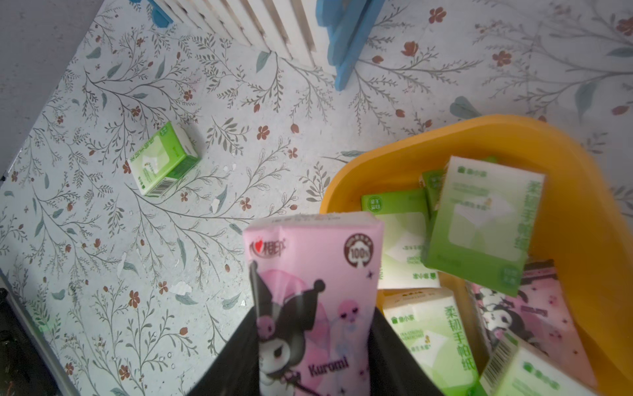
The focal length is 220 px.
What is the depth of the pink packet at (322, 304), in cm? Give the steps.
Real size ≈ 4.1 cm
Opposite edges: (254, 306), (374, 303)
Size in the image = √((374 - 254)² + (306 - 303)²) = 120 px
Distance from the camera = focal length × real size / size in the image = 220 × 4.1 / 120 = 7.5 cm
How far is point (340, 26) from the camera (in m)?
0.182
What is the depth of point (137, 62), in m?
0.333
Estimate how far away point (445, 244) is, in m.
0.144
